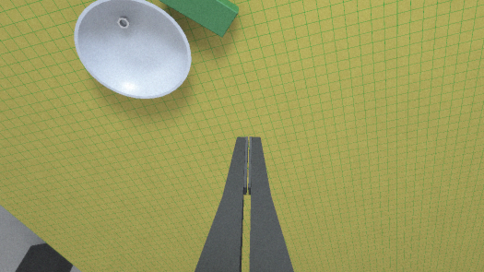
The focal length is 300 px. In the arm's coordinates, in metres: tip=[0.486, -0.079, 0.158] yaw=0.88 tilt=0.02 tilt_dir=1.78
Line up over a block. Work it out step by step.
Block: at (198, 3)
Going straight down, the gripper lands at: (249, 31)
Gap right in the picture ~ -0.044 m
Gap up in the picture ~ 0.034 m
Picture right, in the arm's axes = (cos(yaw), sin(yaw)) = (cos(0.88), sin(0.88)) = (0.637, 0.771)
Picture up, in the arm's axes = (-sin(yaw), cos(yaw)) = (-0.771, 0.637)
Move = gap right * picture right + gap up * picture up = -0.044 * (0.637, 0.771) + 0.034 * (-0.771, 0.637) = (-0.054, -0.012) m
Target = tip + move = (0.486, -0.079) + (-0.054, -0.012) = (0.432, -0.091) m
Distance to move = sqrt((-0.054)**2 + (-0.012)**2) = 0.055 m
Lined up before moving (within 0.02 m)? 0.055 >= 0.02, so no
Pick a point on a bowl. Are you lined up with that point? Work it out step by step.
Bowl: at (133, 49)
Going straight down, the gripper lands at: (249, 31)
Gap right in the picture ~ -0.115 m
Gap up in the picture ~ -0.016 m
Picture right, in the arm's axes = (cos(yaw), sin(yaw)) = (cos(0.88), sin(0.88)) = (0.637, 0.771)
Picture up, in the arm's axes = (-sin(yaw), cos(yaw)) = (-0.771, 0.637)
Move = gap right * picture right + gap up * picture up = -0.115 * (0.637, 0.771) + (-0.016) * (-0.771, 0.637) = (-0.061, -0.099) m
Target = tip + move = (0.486, -0.079) + (-0.061, -0.099) = (0.425, -0.178) m
Distance to move = sqrt((-0.061)**2 + (-0.099)**2) = 0.116 m
Lined up (within 0.02 m)? 0.116 >= 0.02, so no
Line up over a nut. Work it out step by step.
Nut: at (122, 24)
Going straight down, the gripper lands at: (249, 31)
Gap right in the picture ~ -0.118 m
Gap up in the picture ~ 0.011 m
Picture right, in the arm's axes = (cos(yaw), sin(yaw)) = (cos(0.88), sin(0.88)) = (0.637, 0.771)
Picture up, in the arm's axes = (-sin(yaw), cos(yaw)) = (-0.771, 0.637)
Move = gap right * picture right + gap up * picture up = -0.118 * (0.637, 0.771) + 0.011 * (-0.771, 0.637) = (-0.084, -0.084) m
Target = tip + move = (0.486, -0.079) + (-0.084, -0.084) = (0.402, -0.163) m
Distance to move = sqrt((-0.084)**2 + (-0.084)**2) = 0.119 m
Lined up before moving (within 0.02 m)? 0.119 >= 0.02, so no
